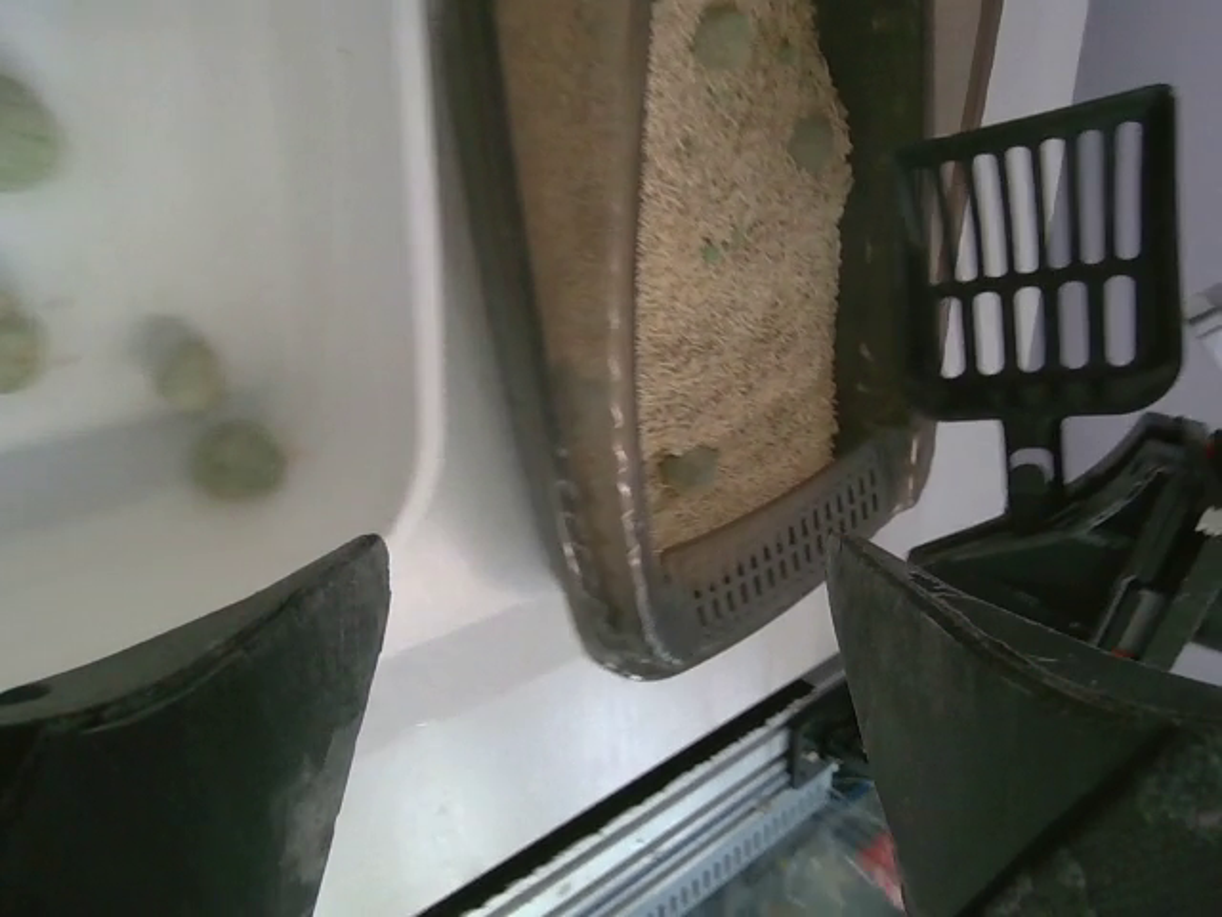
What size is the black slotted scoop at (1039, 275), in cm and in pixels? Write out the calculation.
Actual size ≈ 15.3 cm
Endpoints: (1035, 116), (1046, 512)
Size in pixels = sqrt((1046 - 1035)^2 + (512 - 116)^2) = 396 px
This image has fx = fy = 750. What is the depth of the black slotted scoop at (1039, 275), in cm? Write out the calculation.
Depth = focal length * actual size / size in pixels = 750 * 15.3 / 396 = 29.0 cm
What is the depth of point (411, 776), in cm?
36.5
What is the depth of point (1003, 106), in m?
0.54
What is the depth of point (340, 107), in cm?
22.5
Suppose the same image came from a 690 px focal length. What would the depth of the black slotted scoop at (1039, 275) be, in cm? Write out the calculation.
Depth = focal length * actual size / size in pixels = 690 * 15.3 / 396 = 26.7 cm
